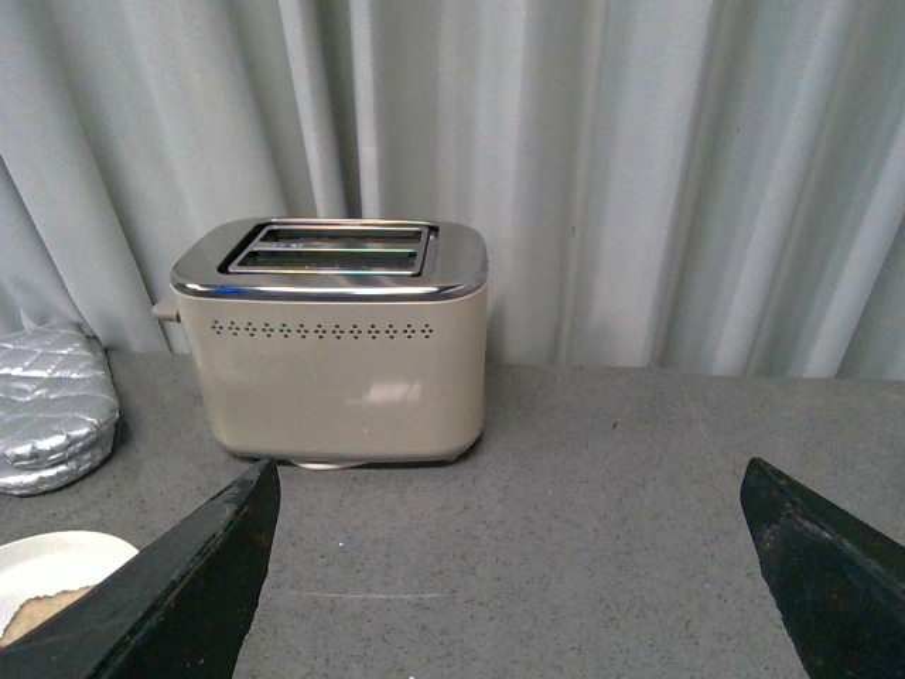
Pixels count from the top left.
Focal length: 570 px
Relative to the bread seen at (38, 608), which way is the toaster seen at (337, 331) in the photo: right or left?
Right.
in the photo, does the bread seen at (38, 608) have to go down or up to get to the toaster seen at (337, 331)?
Up.
